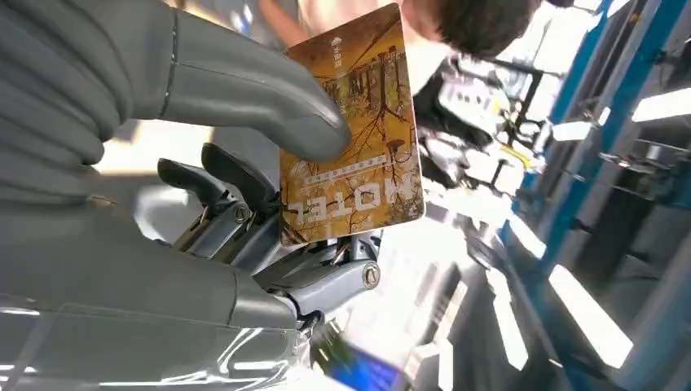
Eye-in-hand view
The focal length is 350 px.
shallower of the spot at pixel (444,116) and the spot at pixel (144,192) = the spot at pixel (144,192)
estimated depth of the spot at pixel (451,143) = 2.04 metres
3D distance between the spot at pixel (451,143) and the spot at pixel (529,158) = 0.43 metres
the spot at pixel (519,152) depth (from camera) = 1.97 metres
the spot at pixel (442,142) camera range = 2.05 metres
measured distance the spot at pixel (144,192) to the spot at pixel (444,116) = 1.75 metres
sensor-to-spot at pixel (437,106) distance = 2.02 metres
distance the spot at pixel (437,106) to the spot at pixel (442,142) = 0.21 metres
